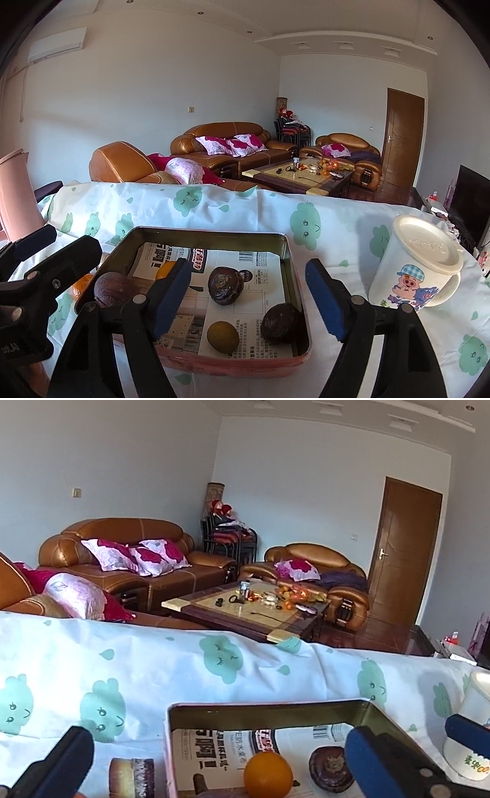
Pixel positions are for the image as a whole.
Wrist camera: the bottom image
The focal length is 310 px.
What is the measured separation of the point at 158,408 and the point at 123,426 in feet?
2.099

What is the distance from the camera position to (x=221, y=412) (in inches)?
167.00

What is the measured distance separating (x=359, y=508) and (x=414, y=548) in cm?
96.0

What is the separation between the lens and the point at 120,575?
205.3cm

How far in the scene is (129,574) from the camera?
2.107 meters

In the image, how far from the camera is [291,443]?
13.578 ft

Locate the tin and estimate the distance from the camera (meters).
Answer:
[267,711], 0.245 meters

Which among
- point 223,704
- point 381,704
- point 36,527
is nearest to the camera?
point 223,704

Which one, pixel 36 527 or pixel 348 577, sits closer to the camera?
pixel 36 527

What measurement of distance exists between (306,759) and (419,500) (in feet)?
14.975

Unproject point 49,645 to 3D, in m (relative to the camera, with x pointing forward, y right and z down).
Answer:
(0.248, -0.189, 0.041)

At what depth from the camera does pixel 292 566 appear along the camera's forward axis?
3623mm

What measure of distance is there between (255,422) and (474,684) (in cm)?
494.1

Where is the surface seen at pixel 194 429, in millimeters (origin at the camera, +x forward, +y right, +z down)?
(3840, -650, -2462)

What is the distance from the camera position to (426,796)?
0.193 ft

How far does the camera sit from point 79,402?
6.774 ft

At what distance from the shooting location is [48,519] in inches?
85.47

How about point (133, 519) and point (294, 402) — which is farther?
point (294, 402)
